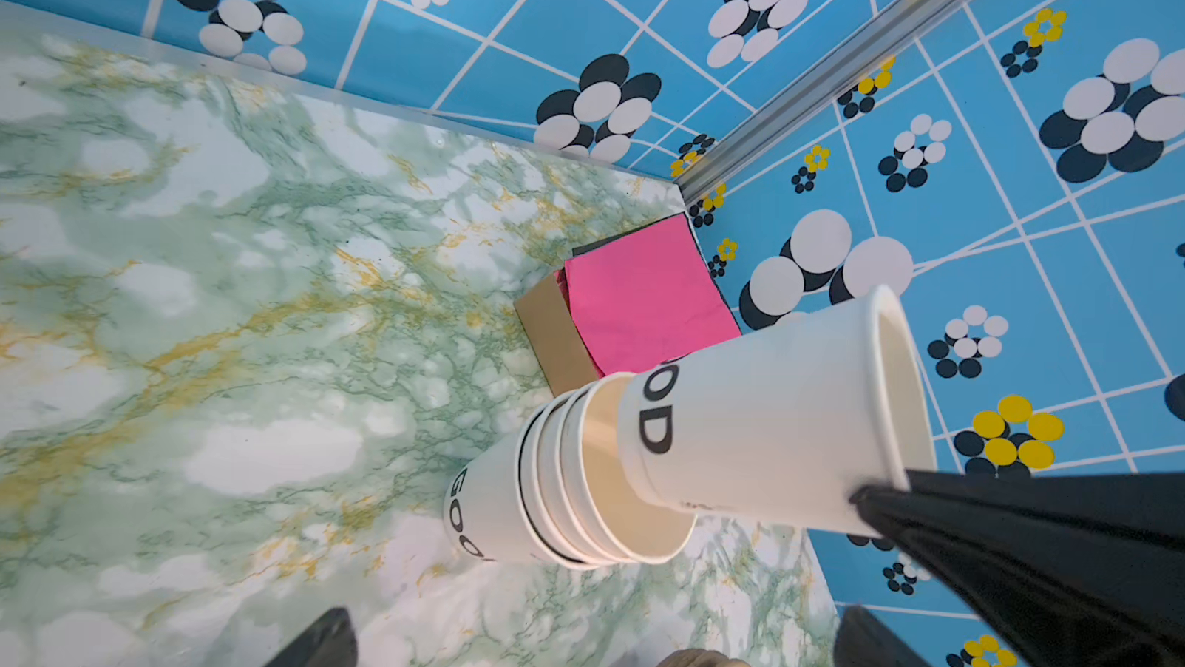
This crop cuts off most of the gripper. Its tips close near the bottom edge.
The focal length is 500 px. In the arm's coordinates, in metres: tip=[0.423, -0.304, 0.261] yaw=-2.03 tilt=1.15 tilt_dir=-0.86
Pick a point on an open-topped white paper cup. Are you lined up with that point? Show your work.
Open-topped white paper cup: pixel (774, 429)
Going straight down, the gripper lands at: (269, 655)
Gap right in the picture ≈ 0.079 m
Gap up in the picture ≈ 0.057 m
Picture right, in the arm's axes = (cos(yaw), sin(yaw)) = (cos(-2.03), sin(-2.03)) = (-0.443, -0.896)
Picture up, in the arm's axes = (-sin(yaw), cos(yaw)) = (0.896, -0.443)
Move = gap right × picture right + gap up × picture up = 0.079 × (-0.443, -0.896) + 0.057 × (0.896, -0.443) = (0.016, -0.096) m
Target = tip + move = (0.423, -0.304) + (0.016, -0.096) = (0.439, -0.400) m
Length of the move = √(0.016² + (-0.096)²) = 0.097 m
Lined up (within 0.02 m)? 0.097 ≥ 0.02, so no
